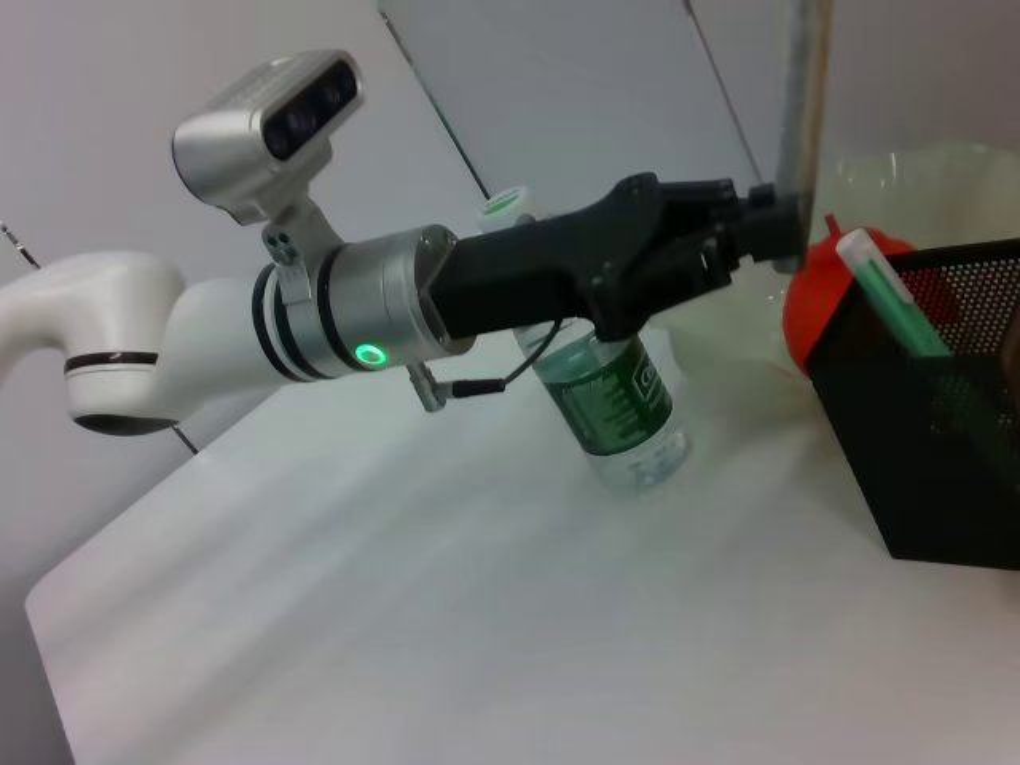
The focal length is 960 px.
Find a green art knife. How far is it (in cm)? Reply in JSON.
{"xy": [893, 298], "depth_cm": 39.1}
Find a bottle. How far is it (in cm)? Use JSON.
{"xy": [623, 408], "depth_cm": 51.7}
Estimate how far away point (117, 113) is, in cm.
85.6
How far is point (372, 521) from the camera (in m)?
0.66
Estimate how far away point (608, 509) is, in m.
0.55
